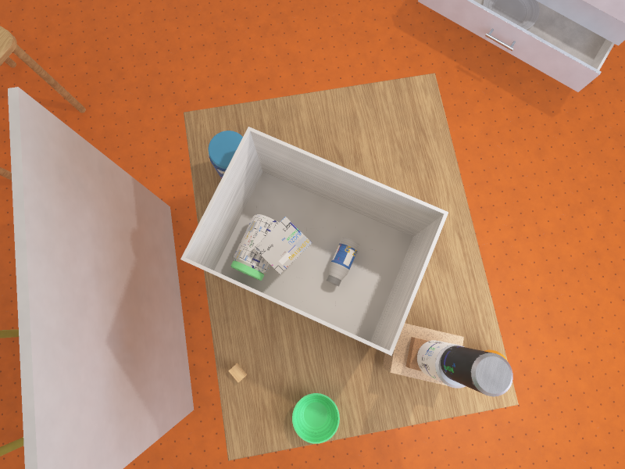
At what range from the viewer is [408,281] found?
2.522ft

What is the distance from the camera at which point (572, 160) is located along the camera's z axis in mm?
1767

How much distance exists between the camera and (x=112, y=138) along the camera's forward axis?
5.779ft

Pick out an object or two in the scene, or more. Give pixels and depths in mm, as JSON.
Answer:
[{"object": "box", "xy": [283, 245], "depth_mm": 822}, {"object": "block", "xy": [237, 373], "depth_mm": 866}, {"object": "jar", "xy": [247, 250], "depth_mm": 849}, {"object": "can", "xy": [477, 370], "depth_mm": 531}]

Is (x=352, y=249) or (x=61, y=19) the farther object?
(x=61, y=19)

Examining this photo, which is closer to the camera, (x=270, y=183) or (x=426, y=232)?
(x=426, y=232)

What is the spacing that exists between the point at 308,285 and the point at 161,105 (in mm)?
1269

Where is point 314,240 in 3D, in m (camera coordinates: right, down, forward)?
(0.004, 0.013, 0.932)

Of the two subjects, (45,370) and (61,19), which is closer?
(45,370)

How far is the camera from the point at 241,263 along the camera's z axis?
850 mm

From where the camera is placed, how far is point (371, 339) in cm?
88.8

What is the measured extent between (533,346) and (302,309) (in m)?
1.16

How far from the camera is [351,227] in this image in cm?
93.8

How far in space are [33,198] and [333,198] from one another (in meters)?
0.59

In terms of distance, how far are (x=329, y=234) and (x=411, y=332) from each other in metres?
0.27

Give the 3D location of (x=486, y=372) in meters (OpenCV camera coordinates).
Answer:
(0.219, 0.173, 0.530)

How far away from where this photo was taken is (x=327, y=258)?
0.92 meters

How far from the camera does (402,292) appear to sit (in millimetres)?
778
